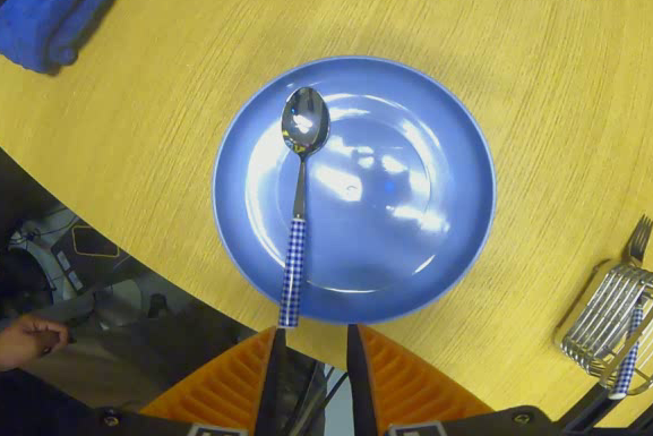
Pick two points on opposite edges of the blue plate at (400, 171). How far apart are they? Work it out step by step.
Physical size: about 20.2 cm
Opposite edges: (213, 190), (495, 190)
Size in the image = 495 - 213 = 282 px
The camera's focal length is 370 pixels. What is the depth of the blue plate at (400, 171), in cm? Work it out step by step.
Depth = focal length * physical size / size in the image = 370 * 20.2 / 282 = 26.5 cm
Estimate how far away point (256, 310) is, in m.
0.287
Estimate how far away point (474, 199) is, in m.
0.247
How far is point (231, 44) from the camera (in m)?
0.295
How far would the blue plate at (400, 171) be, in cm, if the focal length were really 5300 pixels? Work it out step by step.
Depth = focal length * physical size / size in the image = 5300 * 20.2 / 282 = 379.6 cm
